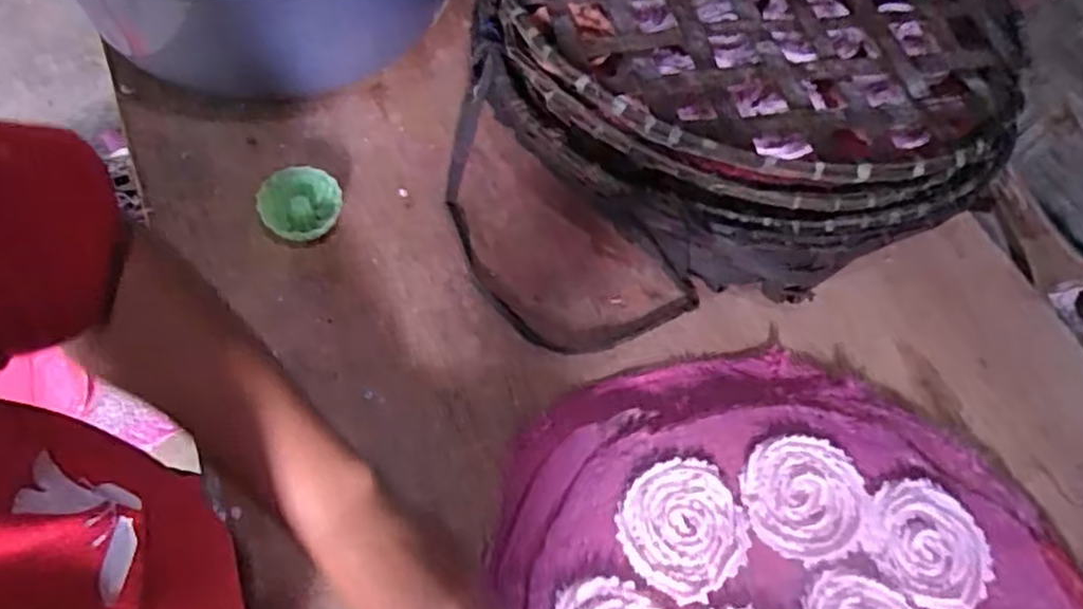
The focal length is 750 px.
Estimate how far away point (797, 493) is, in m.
0.48
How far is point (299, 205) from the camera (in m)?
0.56
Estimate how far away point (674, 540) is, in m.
0.47
